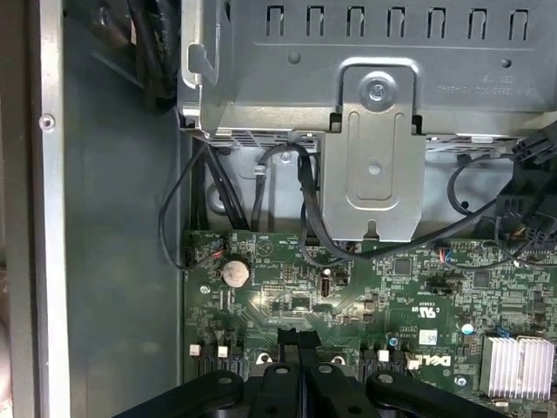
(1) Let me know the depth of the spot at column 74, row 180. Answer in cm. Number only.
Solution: 11
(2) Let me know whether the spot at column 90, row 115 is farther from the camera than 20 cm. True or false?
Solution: False
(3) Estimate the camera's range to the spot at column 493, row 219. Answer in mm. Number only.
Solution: 247
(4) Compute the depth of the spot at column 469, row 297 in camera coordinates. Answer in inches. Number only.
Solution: 10
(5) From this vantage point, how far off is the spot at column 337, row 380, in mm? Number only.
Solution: 104
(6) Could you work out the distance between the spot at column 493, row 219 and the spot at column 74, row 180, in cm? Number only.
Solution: 26
